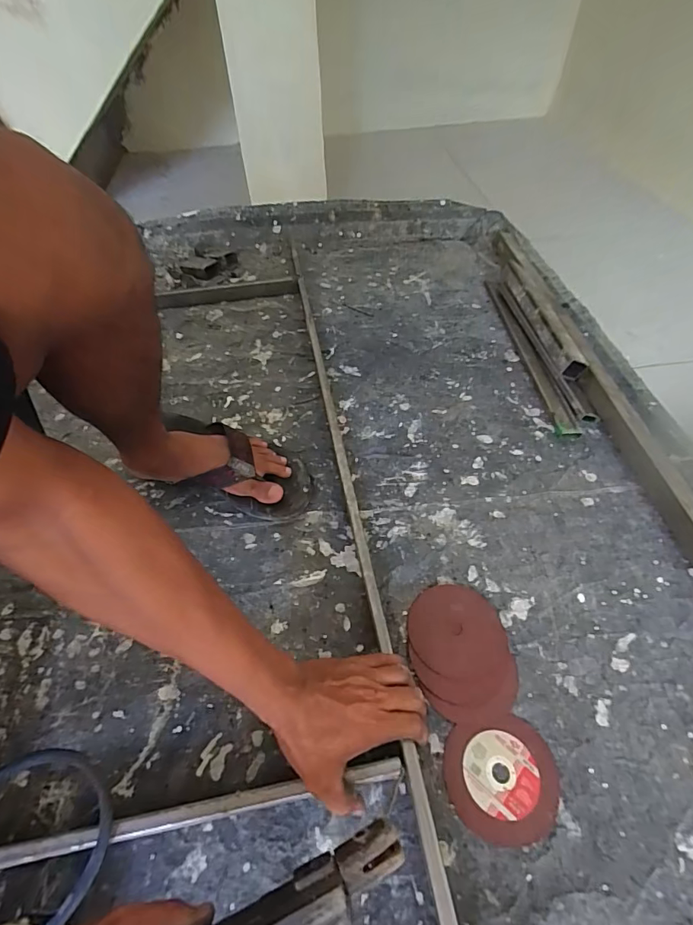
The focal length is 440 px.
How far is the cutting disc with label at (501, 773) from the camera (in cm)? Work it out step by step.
Edges: (508, 715), (508, 847)
Actual size ≈ 12.4 cm
Apparent size = 847 - 715 = 132 px
Depth = focal length × actual size / apparent size = 440 × 12.4 / 132 = 41.3 cm
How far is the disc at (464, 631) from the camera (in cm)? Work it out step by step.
Edges: (407, 635), (506, 635)
Actual size ≈ 11.2 cm
Apparent size = 506 - 407 = 99 px
Depth = focal length × actual size / apparent size = 440 × 11.2 / 99 = 49.8 cm
